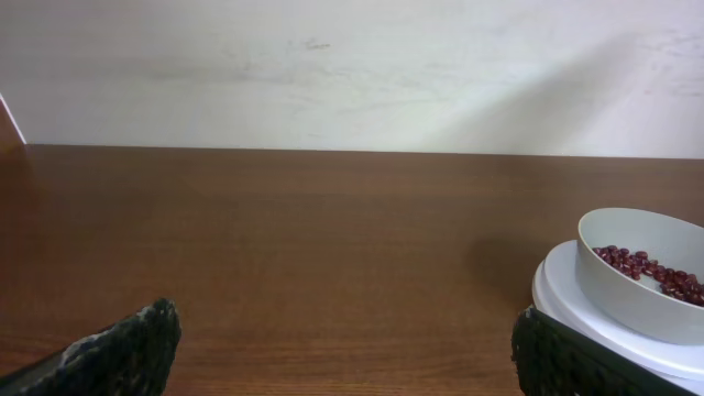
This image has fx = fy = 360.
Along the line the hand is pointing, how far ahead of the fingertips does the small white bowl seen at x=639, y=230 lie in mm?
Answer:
198
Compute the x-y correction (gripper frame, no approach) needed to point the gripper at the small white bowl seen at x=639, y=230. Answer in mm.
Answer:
254 right, 90 down
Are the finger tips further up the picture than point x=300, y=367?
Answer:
yes
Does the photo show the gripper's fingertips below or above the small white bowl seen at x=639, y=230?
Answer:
below
